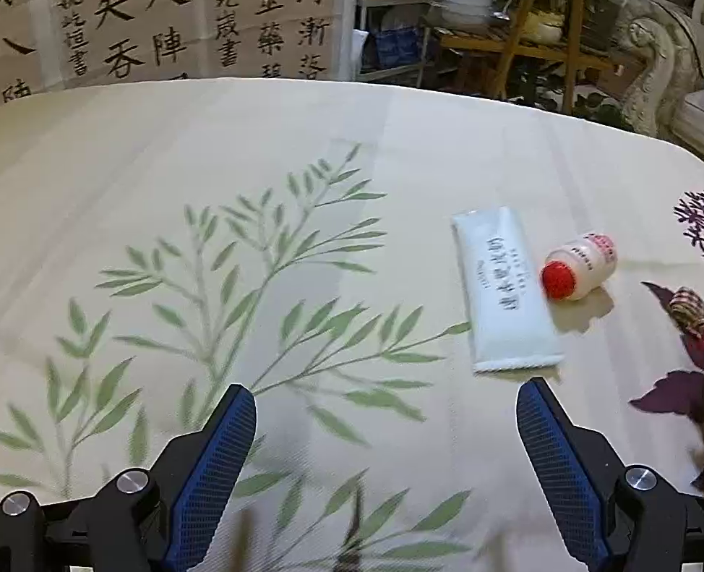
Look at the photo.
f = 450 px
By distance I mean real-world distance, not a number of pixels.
Point (549, 94) lies at a distance from point (275, 22) of about 890 millimeters.
In this image, the depth of point (491, 16) is roughly 969 millimeters.
Point (303, 48) sits 878 millimeters from the camera.
